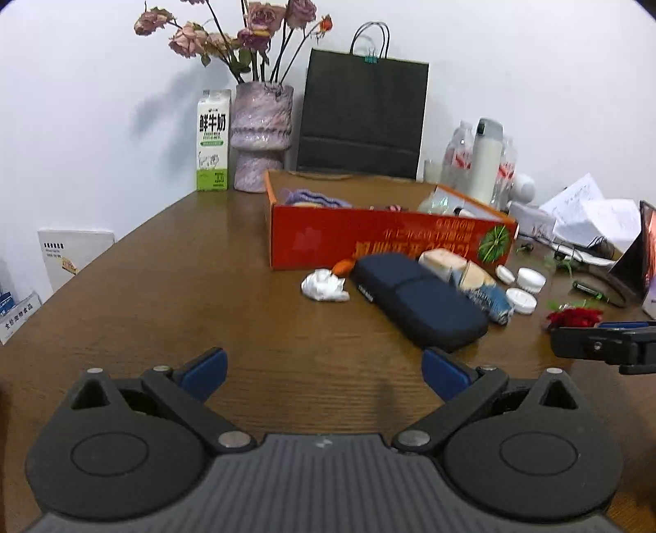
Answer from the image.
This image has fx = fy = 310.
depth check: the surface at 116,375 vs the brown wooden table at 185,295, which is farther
That's the brown wooden table at 185,295.
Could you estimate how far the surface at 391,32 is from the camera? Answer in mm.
The depth is 544 mm.
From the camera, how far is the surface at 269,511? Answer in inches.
1.5 in, roughly.
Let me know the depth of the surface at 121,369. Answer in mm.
Somewhere near 167 mm.
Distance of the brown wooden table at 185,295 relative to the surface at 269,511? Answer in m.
Approximately 0.251 m.
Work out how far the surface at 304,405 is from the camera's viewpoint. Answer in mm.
168 mm or so.
